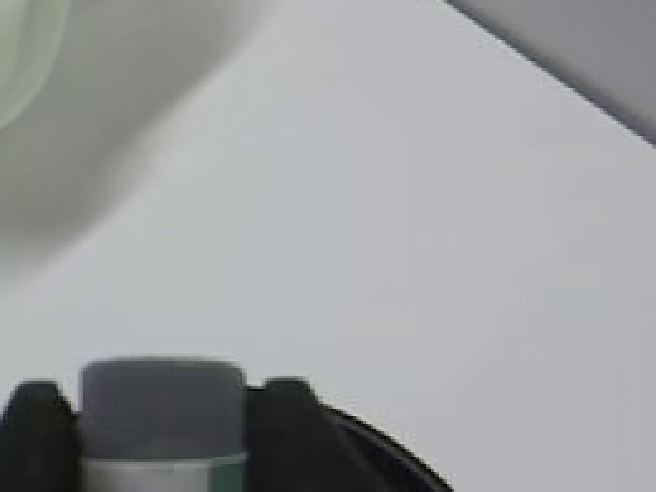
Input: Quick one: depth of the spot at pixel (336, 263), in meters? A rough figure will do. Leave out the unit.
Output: 0.28
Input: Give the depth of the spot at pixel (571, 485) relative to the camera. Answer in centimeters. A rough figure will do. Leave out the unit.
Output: 26
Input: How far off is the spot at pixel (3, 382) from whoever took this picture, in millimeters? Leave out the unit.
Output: 261
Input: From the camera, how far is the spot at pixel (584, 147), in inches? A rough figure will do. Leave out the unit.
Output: 12
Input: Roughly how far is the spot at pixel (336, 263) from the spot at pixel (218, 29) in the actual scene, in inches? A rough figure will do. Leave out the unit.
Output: 3
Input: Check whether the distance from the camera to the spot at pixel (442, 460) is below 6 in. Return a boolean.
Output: false
